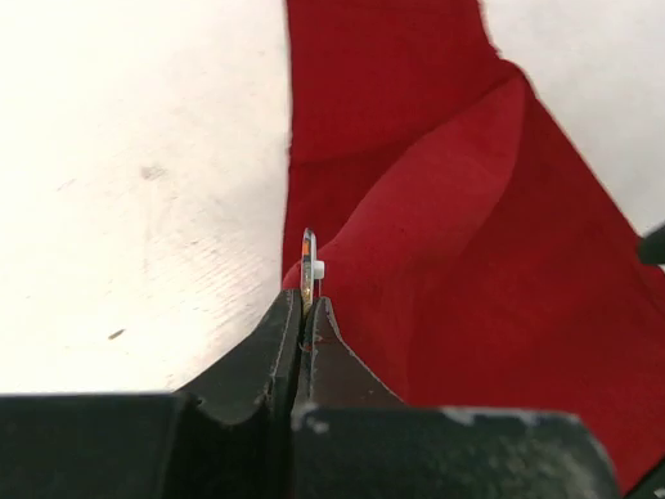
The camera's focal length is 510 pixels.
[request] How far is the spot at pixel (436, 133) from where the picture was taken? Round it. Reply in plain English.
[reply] About 44 cm from the camera.
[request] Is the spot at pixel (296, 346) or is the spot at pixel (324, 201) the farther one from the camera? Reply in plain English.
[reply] The spot at pixel (324, 201) is farther.
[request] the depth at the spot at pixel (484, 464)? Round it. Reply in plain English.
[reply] Looks like 3 cm.
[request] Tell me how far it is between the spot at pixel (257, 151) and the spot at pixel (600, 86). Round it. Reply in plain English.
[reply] About 35 cm.
